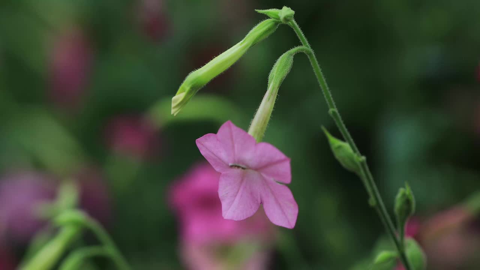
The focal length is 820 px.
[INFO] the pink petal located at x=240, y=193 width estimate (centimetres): 1.5
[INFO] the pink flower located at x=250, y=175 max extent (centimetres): 4.1
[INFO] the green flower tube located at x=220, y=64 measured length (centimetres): 5.0
